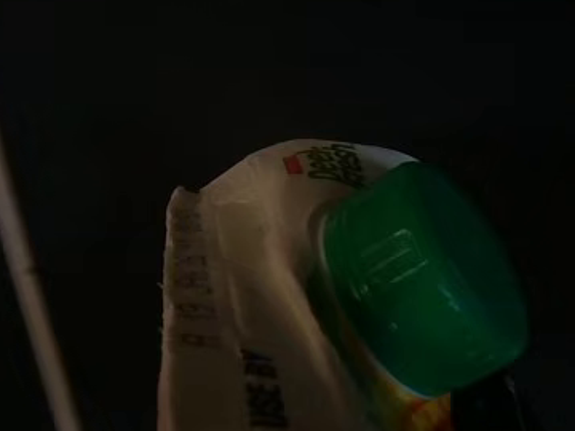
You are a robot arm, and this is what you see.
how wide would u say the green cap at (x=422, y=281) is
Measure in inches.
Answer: about 0.8 inches
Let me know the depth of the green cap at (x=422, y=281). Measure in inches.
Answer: about 2.6 inches
